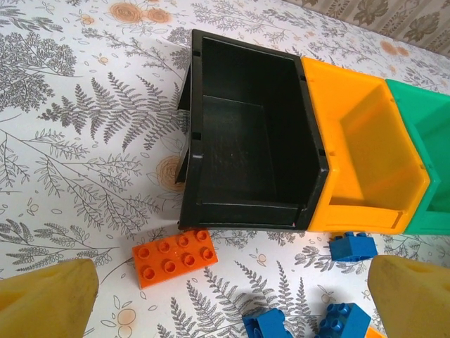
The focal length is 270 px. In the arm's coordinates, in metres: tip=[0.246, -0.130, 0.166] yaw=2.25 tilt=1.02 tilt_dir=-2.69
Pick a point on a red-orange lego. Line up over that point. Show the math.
Red-orange lego: pixel (162, 260)
Where the gripper would land: (166, 303)
Gap right in the picture ≈ -0.010 m
Gap up in the picture ≈ 0.030 m
Picture right, in the arm's axes = (cos(yaw), sin(yaw)) = (cos(2.25), sin(2.25)) = (-0.628, 0.778)
Picture up, in the arm's axes = (-sin(yaw), cos(yaw)) = (-0.778, -0.628)
Move = gap right × picture right + gap up × picture up = -0.010 × (-0.628, 0.778) + 0.030 × (-0.778, -0.628) = (-0.017, -0.027) m
Target = tip + move = (0.246, -0.130) + (-0.017, -0.027) = (0.229, -0.157) m
Length of the move = √((-0.017)² + (-0.027)²) = 0.032 m
Lined up before the move (within 0.02 m)? 0.032 ≥ 0.02, so no
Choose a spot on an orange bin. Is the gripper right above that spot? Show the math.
Orange bin: pixel (377, 182)
Where the gripper would land: (166, 303)
Gap right in the picture ≈ 0.226 m
Gap up in the picture ≈ 0.131 m
Picture right, in the arm's axes = (cos(yaw), sin(yaw)) = (cos(2.25), sin(2.25)) = (-0.628, 0.778)
Picture up, in the arm's axes = (-sin(yaw), cos(yaw)) = (-0.778, -0.628)
Move = gap right × picture right + gap up × picture up = 0.226 × (-0.628, 0.778) + 0.131 × (-0.778, -0.628) = (-0.244, 0.094) m
Target = tip + move = (0.246, -0.130) + (-0.244, 0.094) = (0.002, -0.036) m
Length of the move = √((-0.244)² + 0.094²) = 0.261 m
Lined up (within 0.02 m)? 0.261 ≥ 0.02, so no
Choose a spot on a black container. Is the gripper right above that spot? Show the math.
Black container: pixel (254, 165)
Where the gripper would land: (166, 303)
Gap right in the picture ≈ 0.081 m
Gap up in the picture ≈ 0.142 m
Picture right, in the arm's axes = (cos(yaw), sin(yaw)) = (cos(2.25), sin(2.25)) = (-0.628, 0.778)
Picture up, in the arm's axes = (-sin(yaw), cos(yaw)) = (-0.778, -0.628)
Move = gap right × picture right + gap up × picture up = 0.081 × (-0.628, 0.778) + 0.142 × (-0.778, -0.628) = (-0.161, -0.026) m
Target = tip + move = (0.246, -0.130) + (-0.161, -0.026) = (0.085, -0.156) m
Length of the move = √((-0.161)² + (-0.026)²) = 0.163 m
Lined up (within 0.02 m)? 0.163 ≥ 0.02, so no
